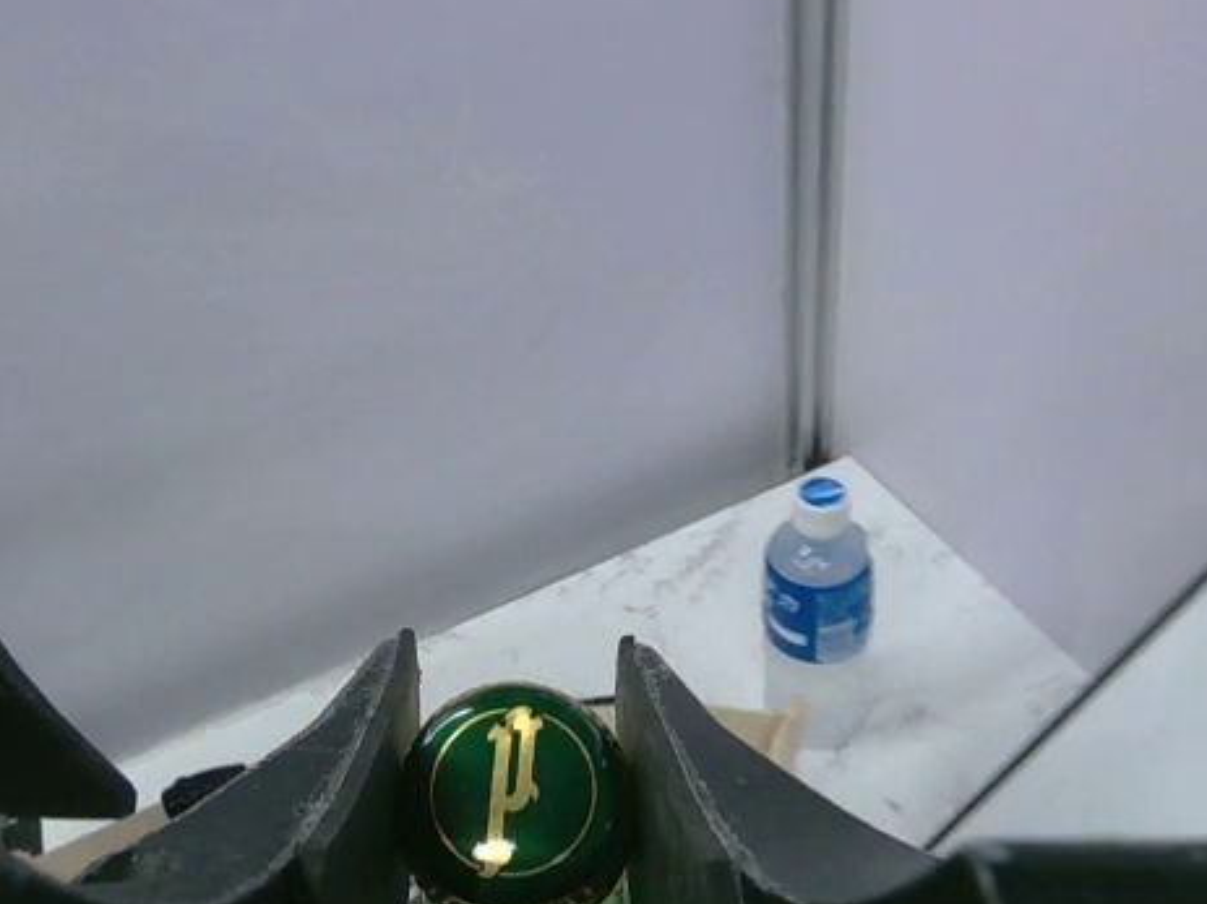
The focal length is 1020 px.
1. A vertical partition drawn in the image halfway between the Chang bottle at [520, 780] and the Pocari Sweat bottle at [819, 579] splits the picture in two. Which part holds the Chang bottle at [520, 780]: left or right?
Left
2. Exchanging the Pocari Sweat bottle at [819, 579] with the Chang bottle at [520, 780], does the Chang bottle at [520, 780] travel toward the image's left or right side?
Right
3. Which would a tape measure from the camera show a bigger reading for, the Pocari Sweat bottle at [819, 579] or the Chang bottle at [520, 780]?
The Pocari Sweat bottle
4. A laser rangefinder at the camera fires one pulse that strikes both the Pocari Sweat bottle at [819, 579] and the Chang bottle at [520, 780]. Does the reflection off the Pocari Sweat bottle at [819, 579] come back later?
Yes
